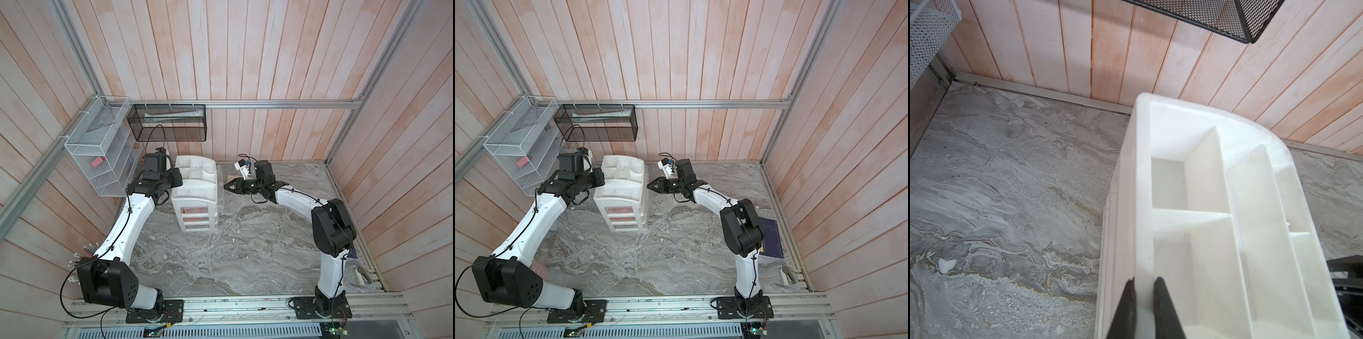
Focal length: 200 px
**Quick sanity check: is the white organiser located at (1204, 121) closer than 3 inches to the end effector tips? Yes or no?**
no

